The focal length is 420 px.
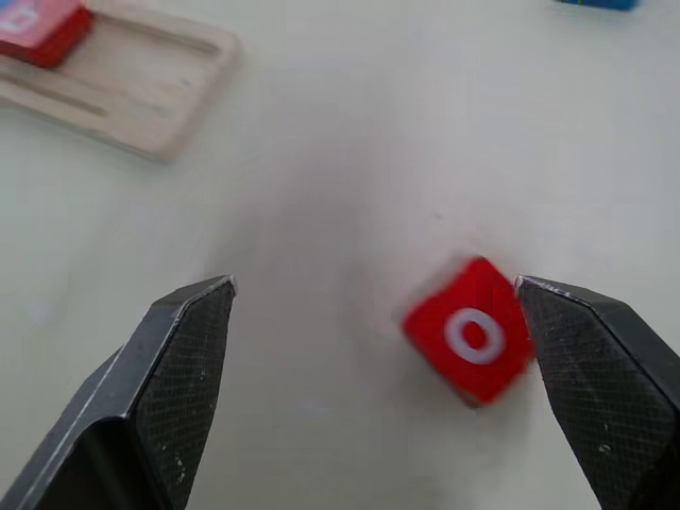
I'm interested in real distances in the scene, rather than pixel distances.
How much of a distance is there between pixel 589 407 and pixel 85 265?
5.35 inches

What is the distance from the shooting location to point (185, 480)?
6.8 centimetres

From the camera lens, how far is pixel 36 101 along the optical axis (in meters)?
0.15

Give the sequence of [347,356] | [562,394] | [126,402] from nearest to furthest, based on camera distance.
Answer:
[126,402] < [562,394] < [347,356]

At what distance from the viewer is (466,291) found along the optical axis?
117 mm

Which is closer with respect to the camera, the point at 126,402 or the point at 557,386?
the point at 126,402

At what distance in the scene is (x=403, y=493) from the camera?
9.8cm

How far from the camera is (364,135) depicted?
5.52 inches

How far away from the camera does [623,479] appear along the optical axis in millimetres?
63

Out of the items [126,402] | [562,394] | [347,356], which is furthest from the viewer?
[347,356]

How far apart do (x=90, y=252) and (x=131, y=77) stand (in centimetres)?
7.1

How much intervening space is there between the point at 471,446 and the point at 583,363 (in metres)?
0.04

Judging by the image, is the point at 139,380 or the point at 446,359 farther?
the point at 446,359

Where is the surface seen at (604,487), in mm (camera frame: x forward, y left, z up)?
(68, -44, -38)

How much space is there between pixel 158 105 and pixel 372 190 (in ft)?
0.27

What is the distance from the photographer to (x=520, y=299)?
0.11 metres

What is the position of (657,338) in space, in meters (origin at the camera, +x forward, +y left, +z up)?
(0.066, -0.052, -0.013)

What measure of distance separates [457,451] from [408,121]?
102 mm

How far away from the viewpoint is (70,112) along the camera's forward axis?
0.15 metres

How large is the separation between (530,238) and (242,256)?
0.09 m

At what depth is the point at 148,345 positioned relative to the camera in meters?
0.07

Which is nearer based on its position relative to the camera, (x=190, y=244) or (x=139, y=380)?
(x=139, y=380)

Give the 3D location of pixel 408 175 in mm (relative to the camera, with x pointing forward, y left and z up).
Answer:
(135, -24, 25)
